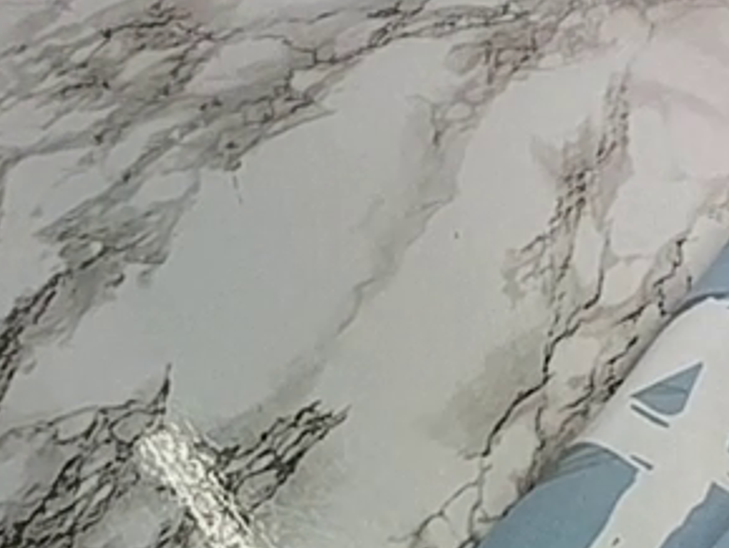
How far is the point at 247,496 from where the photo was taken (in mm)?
249

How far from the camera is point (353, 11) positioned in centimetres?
35.0

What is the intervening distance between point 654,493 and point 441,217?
12.2cm

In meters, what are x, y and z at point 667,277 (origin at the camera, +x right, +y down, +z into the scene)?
(0.113, -0.001, 0.304)

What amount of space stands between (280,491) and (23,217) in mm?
135

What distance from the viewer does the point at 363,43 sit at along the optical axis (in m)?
0.34

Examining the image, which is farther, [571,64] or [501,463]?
[571,64]

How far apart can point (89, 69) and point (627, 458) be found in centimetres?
24.7

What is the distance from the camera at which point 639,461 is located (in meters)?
0.25

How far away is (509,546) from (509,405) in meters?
0.05

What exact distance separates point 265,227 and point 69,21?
13.4 centimetres

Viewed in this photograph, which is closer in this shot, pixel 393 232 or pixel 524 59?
pixel 393 232

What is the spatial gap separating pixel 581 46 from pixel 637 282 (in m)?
0.12

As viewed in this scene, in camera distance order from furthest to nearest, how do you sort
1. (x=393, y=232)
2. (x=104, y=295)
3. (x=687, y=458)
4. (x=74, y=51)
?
1. (x=74, y=51)
2. (x=393, y=232)
3. (x=104, y=295)
4. (x=687, y=458)

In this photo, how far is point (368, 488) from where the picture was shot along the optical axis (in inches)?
9.99

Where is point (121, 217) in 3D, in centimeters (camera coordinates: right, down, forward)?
(-8.5, -2.1, 29.0)

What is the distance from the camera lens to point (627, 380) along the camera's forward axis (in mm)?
265

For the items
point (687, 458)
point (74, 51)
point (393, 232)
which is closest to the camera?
point (687, 458)

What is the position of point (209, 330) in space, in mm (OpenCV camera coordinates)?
(-50, 18, 273)

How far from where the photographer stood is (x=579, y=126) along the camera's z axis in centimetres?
33.4

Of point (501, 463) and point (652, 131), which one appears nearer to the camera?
point (501, 463)

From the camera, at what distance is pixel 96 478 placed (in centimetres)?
24.6

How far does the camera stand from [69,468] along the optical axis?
24.6 centimetres
